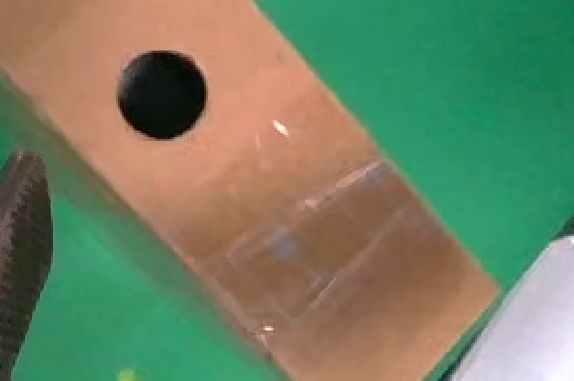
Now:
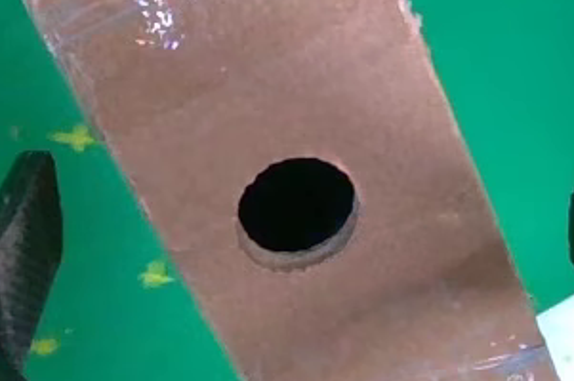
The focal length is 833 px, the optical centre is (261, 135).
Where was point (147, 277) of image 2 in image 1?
out of view
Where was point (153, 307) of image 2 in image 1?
out of view
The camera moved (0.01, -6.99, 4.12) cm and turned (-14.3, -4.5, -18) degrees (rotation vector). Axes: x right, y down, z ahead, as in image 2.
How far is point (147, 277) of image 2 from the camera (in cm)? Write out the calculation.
Same point in image 1: out of view, so can't triangulate
Estimated depth ≈ 40.8 cm
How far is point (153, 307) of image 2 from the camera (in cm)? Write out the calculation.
Same point in image 1: out of view, so can't triangulate
Estimated depth ≈ 41.6 cm
